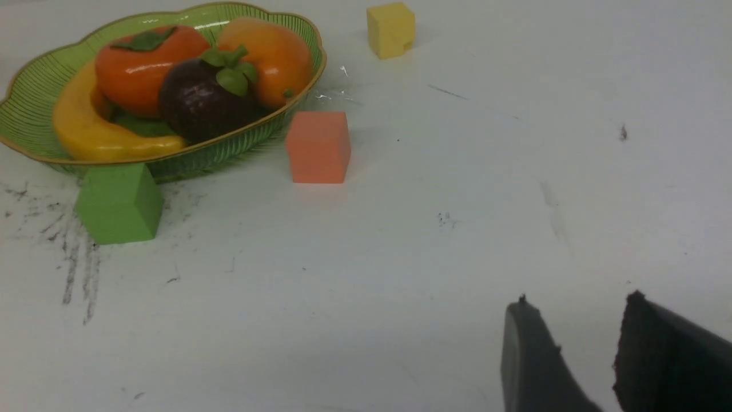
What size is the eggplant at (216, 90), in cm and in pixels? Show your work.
Physical span: about 7.5 cm
Edge pixels: (160, 115), (256, 74)
Span in pixels = sqrt((256 - 160)^2 + (115 - 74)^2) = 104 px
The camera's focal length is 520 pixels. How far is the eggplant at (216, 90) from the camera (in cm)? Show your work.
Distance = focal length * physical span / span in pixels = 520 * 7.5 / 104 = 37.5 cm
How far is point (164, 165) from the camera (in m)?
0.35
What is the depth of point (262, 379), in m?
0.26
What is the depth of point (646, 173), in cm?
36.5
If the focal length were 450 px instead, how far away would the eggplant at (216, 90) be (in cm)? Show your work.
Distance = focal length * physical span / span in pixels = 450 * 7.5 / 104 = 32.5 cm
